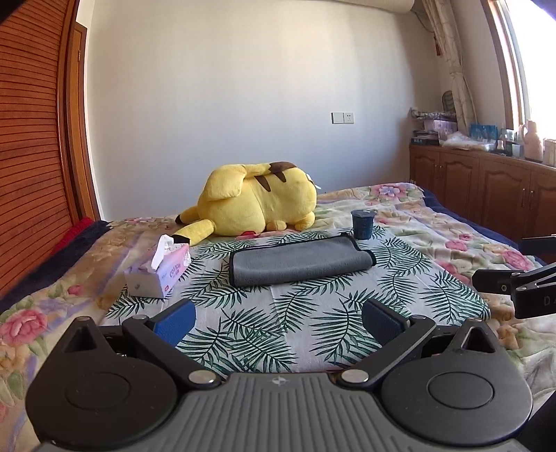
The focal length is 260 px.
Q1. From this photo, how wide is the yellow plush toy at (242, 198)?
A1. The yellow plush toy at (242, 198): about 21.5 centimeters.

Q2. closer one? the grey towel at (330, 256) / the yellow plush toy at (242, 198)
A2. The grey towel, it seems.

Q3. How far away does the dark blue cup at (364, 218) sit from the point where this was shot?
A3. It's 63.5 centimeters away.

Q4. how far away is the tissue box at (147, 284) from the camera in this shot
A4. The depth is 44.1 centimeters.

